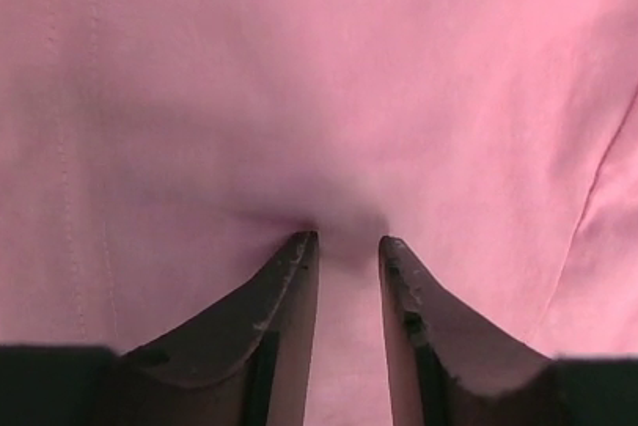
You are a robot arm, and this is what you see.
Q1. Relative to my fingertips, how far to the side is the pink cloth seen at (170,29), in cm? Digits only. Positive means right.
A1. -3.7

Q2. Estimate the distance from the camera to the pink cloth. Give it in cm. Digits only.
A2. 12.9

